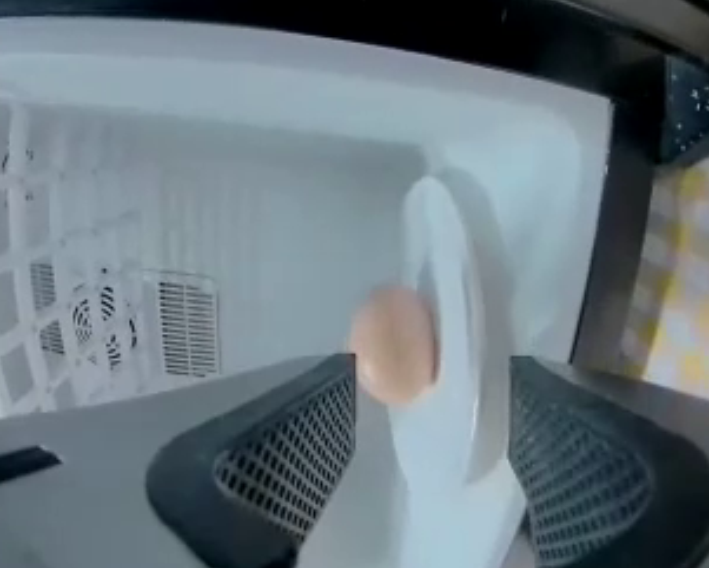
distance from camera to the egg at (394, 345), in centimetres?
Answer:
16.4 cm
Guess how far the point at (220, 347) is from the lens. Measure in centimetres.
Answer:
32.2 cm
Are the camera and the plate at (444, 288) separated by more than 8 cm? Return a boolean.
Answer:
true
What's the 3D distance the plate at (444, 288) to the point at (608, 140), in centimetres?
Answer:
9.2 cm
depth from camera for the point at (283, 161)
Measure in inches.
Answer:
10.7 in
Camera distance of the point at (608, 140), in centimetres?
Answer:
7.4 cm
